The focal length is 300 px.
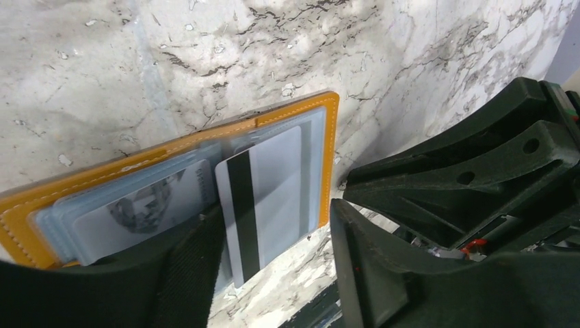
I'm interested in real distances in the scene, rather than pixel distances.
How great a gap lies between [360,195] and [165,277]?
152 millimetres

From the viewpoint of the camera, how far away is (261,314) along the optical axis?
238 millimetres

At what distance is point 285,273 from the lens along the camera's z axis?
0.765 ft

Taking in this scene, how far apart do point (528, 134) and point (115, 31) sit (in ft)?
0.59

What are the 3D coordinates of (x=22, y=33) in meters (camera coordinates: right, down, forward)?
(-0.076, -0.038, 0.082)

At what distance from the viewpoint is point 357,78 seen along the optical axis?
18.3 centimetres

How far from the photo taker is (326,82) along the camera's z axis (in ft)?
0.55

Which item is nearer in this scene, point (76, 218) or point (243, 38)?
point (76, 218)

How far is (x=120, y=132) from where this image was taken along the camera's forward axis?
0.11 metres

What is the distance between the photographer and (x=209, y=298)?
0.375ft

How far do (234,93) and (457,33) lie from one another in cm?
20.5

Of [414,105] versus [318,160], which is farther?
[414,105]

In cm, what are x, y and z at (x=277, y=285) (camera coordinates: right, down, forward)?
(-1.2, 9.2, 23.3)

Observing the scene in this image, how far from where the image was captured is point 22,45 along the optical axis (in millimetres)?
83

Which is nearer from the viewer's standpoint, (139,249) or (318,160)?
(139,249)

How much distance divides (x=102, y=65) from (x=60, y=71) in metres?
0.01

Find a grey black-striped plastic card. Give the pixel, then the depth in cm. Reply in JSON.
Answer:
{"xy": [263, 192], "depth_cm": 15.8}

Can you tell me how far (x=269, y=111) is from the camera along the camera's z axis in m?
0.15
